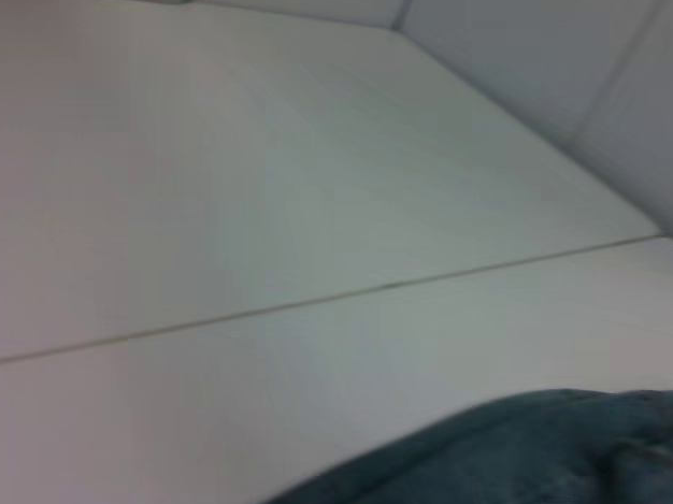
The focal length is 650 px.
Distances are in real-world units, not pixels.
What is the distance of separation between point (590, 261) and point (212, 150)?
0.414 m

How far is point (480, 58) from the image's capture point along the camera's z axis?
1031 mm

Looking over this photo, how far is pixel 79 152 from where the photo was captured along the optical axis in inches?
20.96

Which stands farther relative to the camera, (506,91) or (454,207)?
(506,91)

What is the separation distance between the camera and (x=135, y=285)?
1.410ft

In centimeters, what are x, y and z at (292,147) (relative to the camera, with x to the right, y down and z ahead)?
(-4.5, -10.8, 67.7)

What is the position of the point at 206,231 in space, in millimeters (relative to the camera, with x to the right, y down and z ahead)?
(-100, -16, 506)

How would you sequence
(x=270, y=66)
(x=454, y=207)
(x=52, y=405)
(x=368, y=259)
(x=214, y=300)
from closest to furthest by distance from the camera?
(x=52, y=405)
(x=214, y=300)
(x=368, y=259)
(x=454, y=207)
(x=270, y=66)

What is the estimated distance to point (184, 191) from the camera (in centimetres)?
54.0

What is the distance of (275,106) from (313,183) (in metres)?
0.158

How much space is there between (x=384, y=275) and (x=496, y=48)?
0.602m

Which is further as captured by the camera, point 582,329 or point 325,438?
point 582,329

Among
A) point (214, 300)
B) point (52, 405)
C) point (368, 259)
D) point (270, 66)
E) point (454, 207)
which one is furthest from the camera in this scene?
point (270, 66)

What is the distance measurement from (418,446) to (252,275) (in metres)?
0.171

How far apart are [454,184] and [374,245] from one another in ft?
0.686

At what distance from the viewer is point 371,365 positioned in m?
0.450

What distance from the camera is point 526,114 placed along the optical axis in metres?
0.979

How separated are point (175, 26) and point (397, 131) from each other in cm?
31.3

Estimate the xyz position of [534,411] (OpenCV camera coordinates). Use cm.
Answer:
(13.4, 10.8, 44.8)

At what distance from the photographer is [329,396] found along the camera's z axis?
16.26 inches

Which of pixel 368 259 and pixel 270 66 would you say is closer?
pixel 368 259

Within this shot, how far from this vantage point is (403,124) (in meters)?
0.844

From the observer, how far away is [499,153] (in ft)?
2.901
